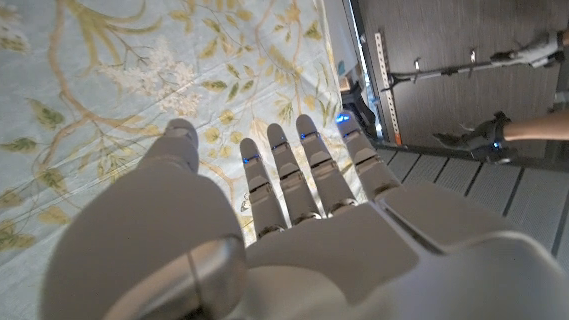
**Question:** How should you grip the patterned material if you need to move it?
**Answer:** Pinch gently, without snagging it

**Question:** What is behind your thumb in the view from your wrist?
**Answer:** The floral fabric

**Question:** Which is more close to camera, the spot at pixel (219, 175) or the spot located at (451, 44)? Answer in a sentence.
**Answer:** The nearer one is the spot at pixel (219, 175).

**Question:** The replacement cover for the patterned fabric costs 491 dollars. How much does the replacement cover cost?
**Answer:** 491 dollars

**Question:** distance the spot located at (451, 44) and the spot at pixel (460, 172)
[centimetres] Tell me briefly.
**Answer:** Roughly 80.9 centimeters in a straight line.

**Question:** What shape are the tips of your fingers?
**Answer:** The fingertips are rounded.

